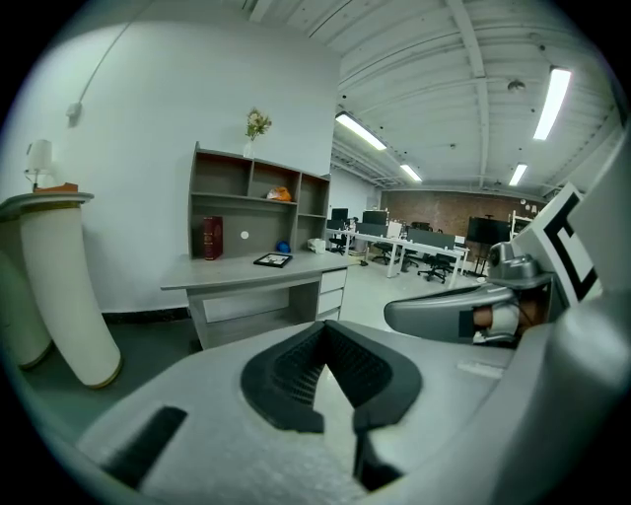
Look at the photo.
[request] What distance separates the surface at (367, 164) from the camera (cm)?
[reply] Roughly 384.0 centimetres
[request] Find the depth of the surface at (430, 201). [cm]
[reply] Roughly 456.1 centimetres
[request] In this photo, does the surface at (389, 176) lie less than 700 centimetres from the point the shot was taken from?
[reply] Yep
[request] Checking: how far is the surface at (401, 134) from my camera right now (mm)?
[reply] Roughly 2344 millimetres
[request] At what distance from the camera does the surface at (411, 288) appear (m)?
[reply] Roughly 2.379 metres
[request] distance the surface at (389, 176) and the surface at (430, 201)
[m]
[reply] Roughly 1.796 metres
